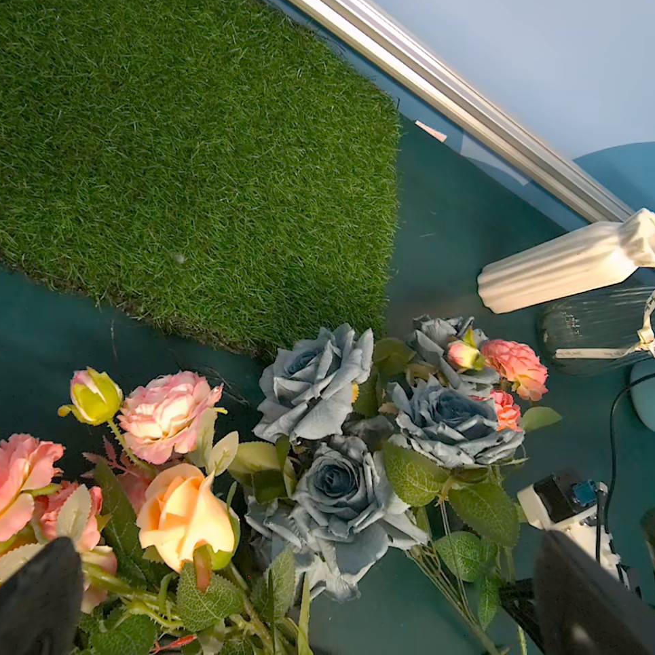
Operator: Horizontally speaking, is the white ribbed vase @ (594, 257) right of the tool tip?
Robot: yes
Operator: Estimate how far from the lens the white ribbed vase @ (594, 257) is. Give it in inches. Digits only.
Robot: 16.8
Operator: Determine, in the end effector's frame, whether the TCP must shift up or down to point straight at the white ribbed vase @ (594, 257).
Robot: down
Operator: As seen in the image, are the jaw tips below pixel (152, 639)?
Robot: no
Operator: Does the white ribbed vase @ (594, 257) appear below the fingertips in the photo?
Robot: no
